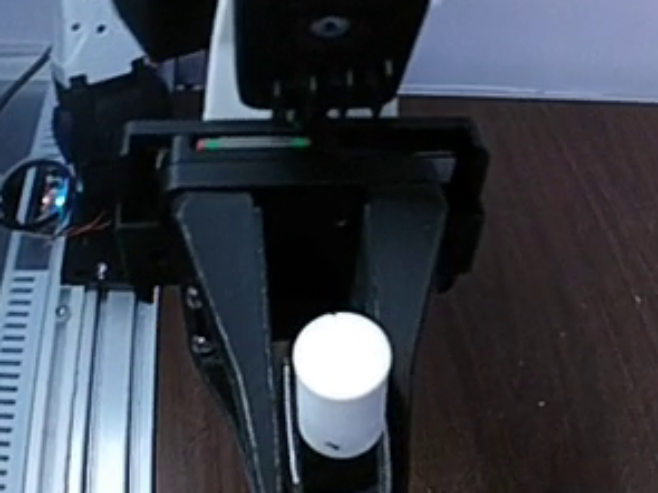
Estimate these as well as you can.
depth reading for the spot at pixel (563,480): 52.5 cm.
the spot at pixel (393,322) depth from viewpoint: 17.0 cm.
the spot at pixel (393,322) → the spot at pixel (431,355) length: 42.5 cm.
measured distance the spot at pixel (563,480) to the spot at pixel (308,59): 46.7 cm.
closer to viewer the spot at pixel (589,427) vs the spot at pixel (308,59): The spot at pixel (308,59).
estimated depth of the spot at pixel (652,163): 76.0 cm.
